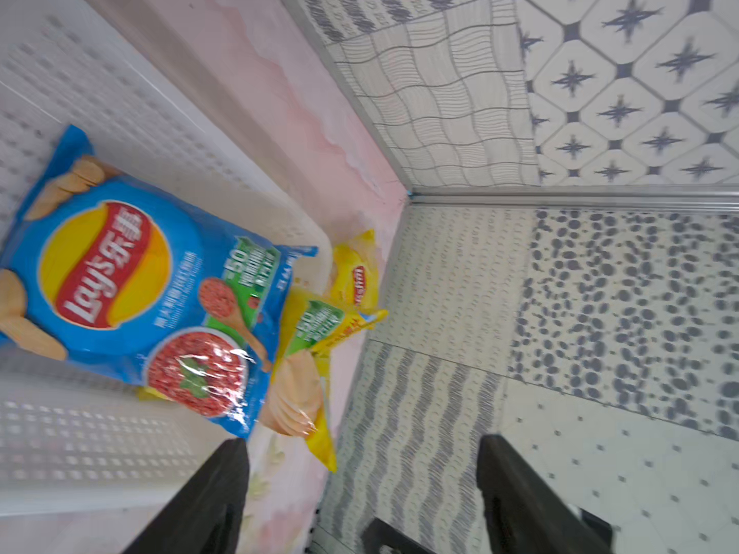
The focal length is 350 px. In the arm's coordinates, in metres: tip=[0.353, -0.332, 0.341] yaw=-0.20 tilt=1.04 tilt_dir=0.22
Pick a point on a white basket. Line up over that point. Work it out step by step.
White basket: at (1, 62)
Spot straight below the gripper: (54, 324)
Offset right in the picture ≈ -0.003 m
Offset up in the picture ≈ 0.162 m
Picture right, in the arm's axes = (cos(yaw), sin(yaw)) = (cos(-0.20), sin(-0.20)) = (0.980, -0.199)
Picture up, in the arm's axes = (-sin(yaw), cos(yaw)) = (0.199, 0.980)
Move = offset right * picture right + offset up * picture up = -0.003 * (0.980, -0.199) + 0.162 * (0.199, 0.980) = (0.029, 0.159) m
Goal = tip + move = (0.353, -0.332) + (0.029, 0.159) = (0.382, -0.173) m
Length of the move = sqrt(0.029^2 + 0.159^2) = 0.162 m
Lined up before the move (within 0.02 m)? 0.162 >= 0.02, so no
